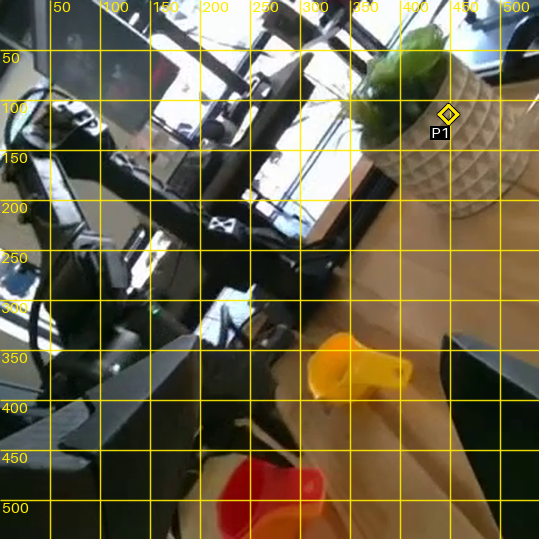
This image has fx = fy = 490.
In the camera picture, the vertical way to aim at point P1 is up.
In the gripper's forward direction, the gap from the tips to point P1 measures 37.5cm.
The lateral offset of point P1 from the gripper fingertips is 14.5cm right.
